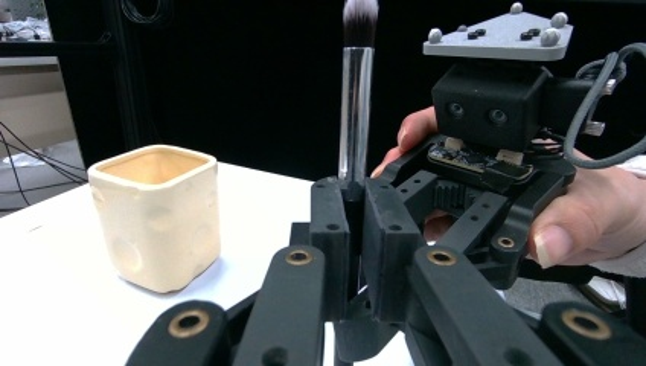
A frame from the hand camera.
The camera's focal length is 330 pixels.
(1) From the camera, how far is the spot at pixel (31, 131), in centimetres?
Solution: 138.7cm
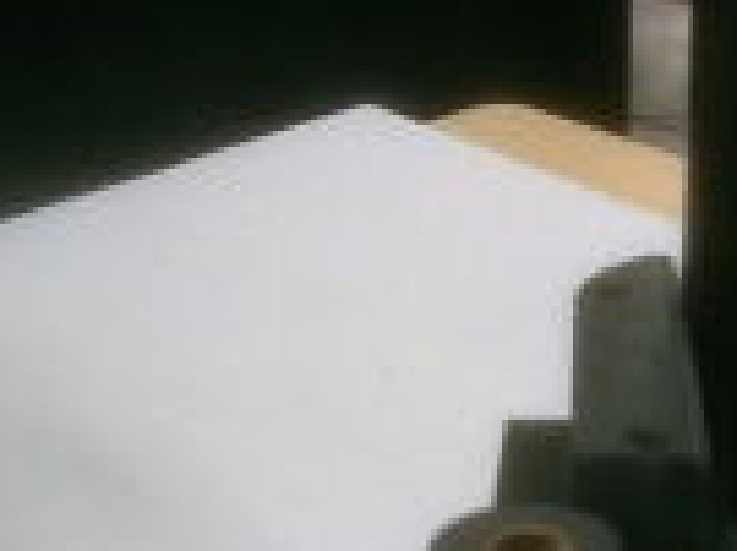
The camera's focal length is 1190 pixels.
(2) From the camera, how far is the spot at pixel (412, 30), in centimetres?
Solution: 128.7cm
